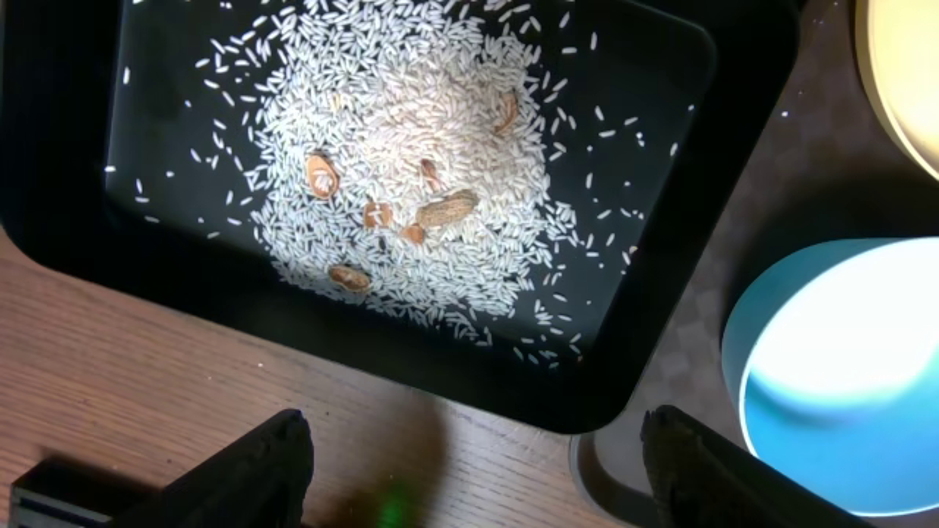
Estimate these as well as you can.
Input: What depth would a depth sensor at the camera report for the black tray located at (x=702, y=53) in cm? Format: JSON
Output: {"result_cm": 19.4}
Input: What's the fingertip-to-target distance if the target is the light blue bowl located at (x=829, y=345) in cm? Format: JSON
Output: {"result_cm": 21.5}
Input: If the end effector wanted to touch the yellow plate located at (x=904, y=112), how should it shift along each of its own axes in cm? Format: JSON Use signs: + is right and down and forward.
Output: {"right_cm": 17.9, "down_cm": -4.3, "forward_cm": 13.3}
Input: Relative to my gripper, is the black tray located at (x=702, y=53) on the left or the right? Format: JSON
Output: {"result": "right"}
